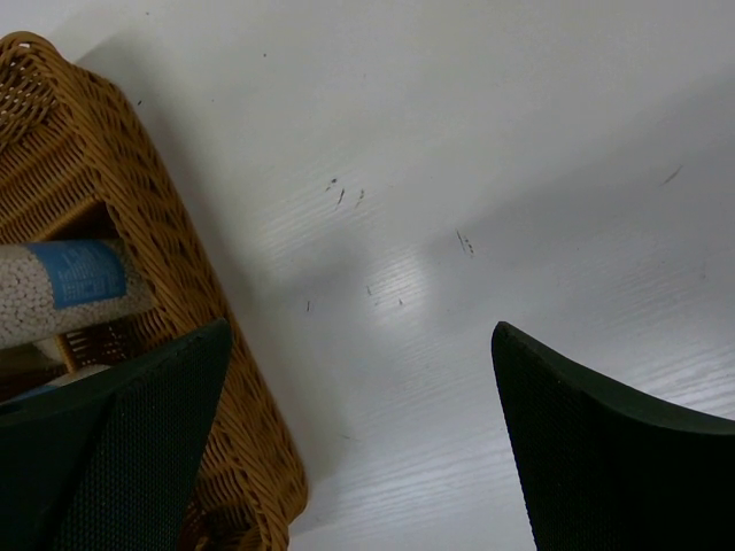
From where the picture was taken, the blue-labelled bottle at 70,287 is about 26.2 cm away.
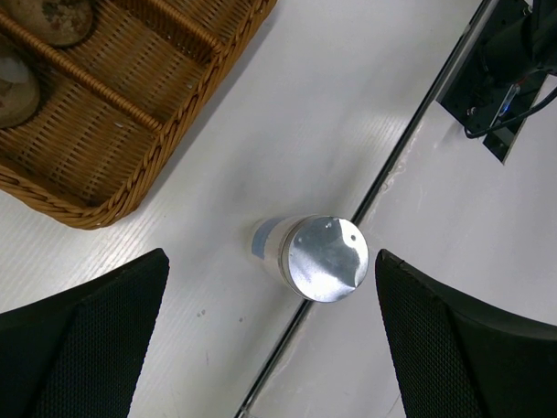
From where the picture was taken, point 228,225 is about 36.4 cm away.
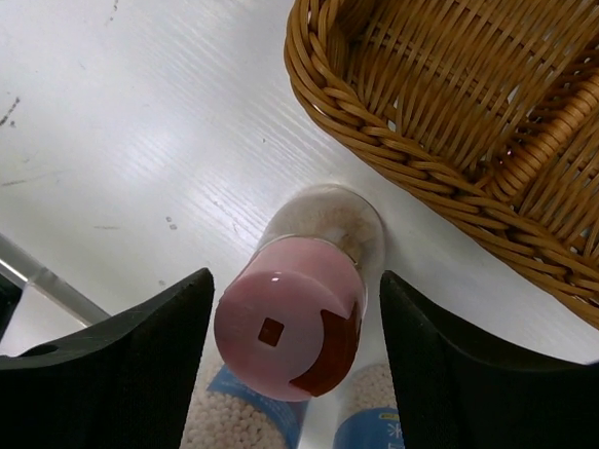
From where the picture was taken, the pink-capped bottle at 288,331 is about 12.4 cm away.
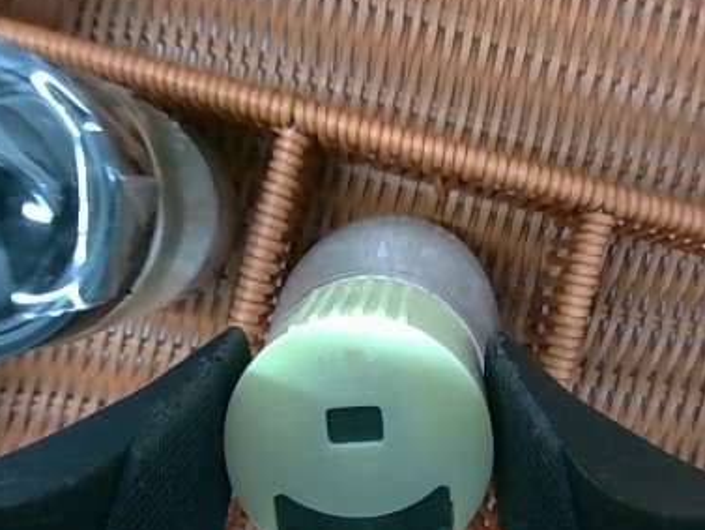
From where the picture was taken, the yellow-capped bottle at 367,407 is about 11.5 cm away.
